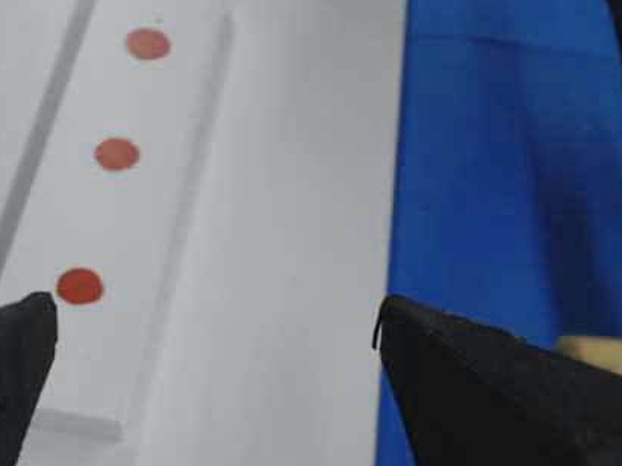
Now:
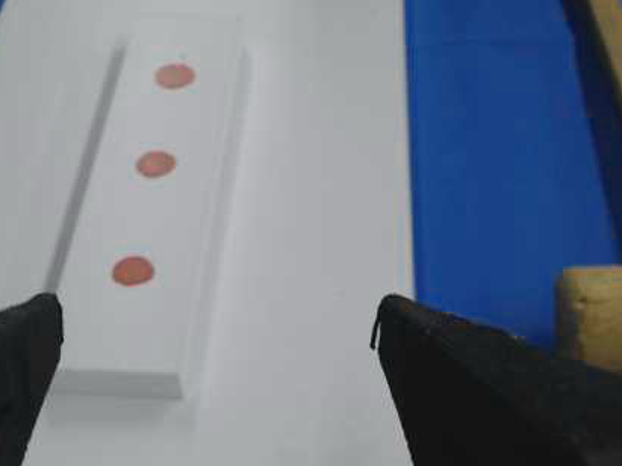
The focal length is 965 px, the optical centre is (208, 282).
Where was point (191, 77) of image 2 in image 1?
[166, 48]
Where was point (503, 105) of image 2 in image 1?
[502, 121]
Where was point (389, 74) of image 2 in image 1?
[384, 68]
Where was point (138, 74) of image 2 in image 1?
[105, 38]
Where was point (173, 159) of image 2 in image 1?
[136, 150]
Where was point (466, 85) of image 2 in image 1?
[466, 91]
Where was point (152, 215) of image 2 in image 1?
[107, 219]
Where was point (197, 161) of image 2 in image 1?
[163, 156]
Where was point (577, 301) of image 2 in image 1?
hidden
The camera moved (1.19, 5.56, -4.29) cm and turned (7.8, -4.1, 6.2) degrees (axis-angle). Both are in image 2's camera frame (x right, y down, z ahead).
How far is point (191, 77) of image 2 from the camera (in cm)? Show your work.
Match in image 1: (166, 48)
Lens distortion: small
With the camera's turn undone = (166, 48) rotated by (-7.8, 4.1, -6.2) degrees = (218, 186)
Disparity in y = 186 − 77 = 109 px
Pixels from centre = 186 − 282 = -96 px
Depth = (focal length × move down − pixels from centre × move ahead) ÷ disparity = (965 × 5.56 − (-96) × (-4.29)) ÷ 109 = (5365.4 − 411.84) ÷ 109 = 4953.56 ÷ 109 = 45.4 cm
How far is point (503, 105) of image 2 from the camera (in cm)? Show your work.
Match in image 1: (502, 121)
Lens distortion: small
With the camera's turn undone = (502, 121) rotated by (-7.8, 4.1, -6.2) degrees = (562, 217)
Disparity in y = 217 − 105 = 112 px
Pixels from centre = 217 − 282 = -65 px
Depth = (focal length × move down − pixels from centre × move ahead) ÷ disparity = (965 × 5.56 − (-65) × (-4.29)) ÷ 112 = (5365.4 − 278.85) ÷ 112 = 5086.55 ÷ 112 = 45.4 cm
